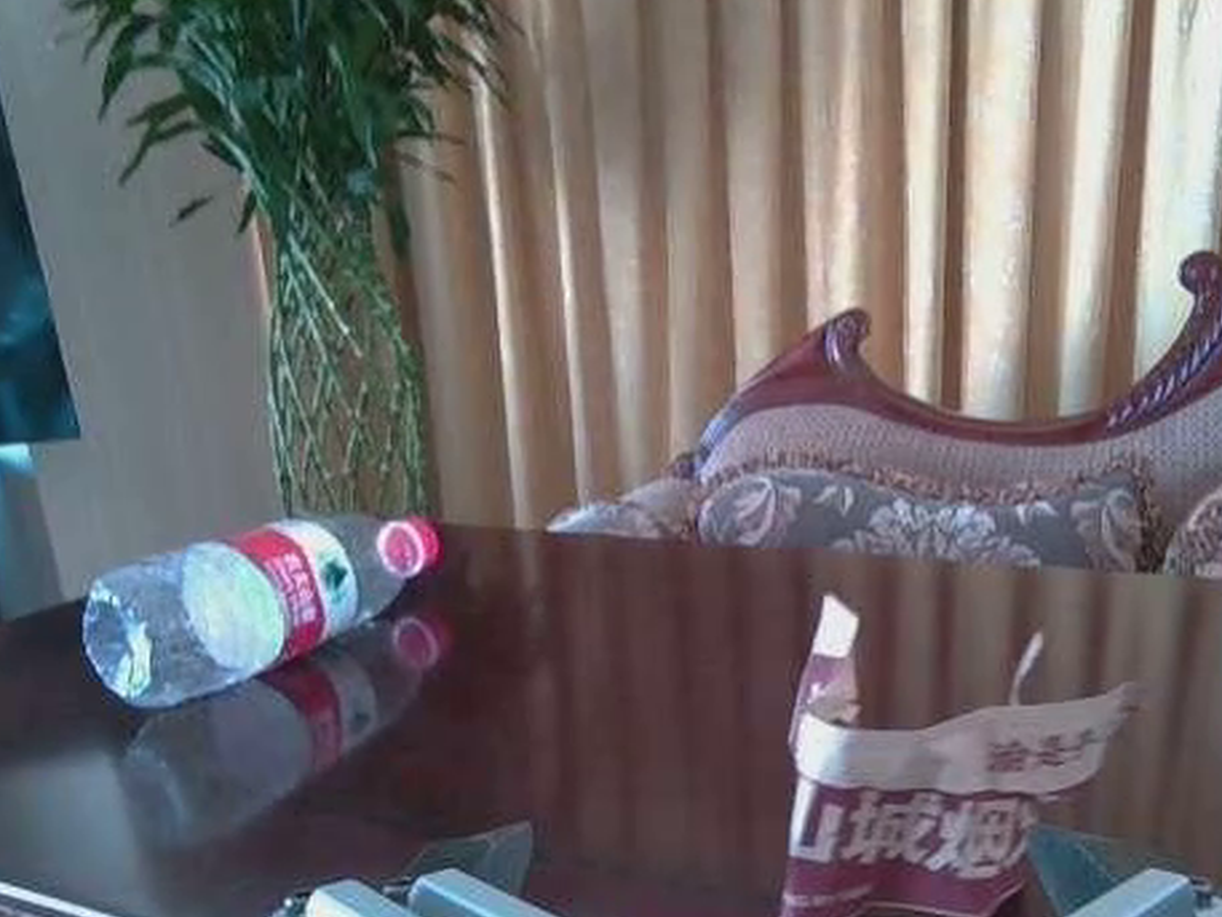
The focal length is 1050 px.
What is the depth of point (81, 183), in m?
2.396
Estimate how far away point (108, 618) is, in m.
0.457
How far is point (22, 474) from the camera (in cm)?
235.1
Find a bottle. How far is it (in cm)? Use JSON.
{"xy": [183, 624], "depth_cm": 46.2}
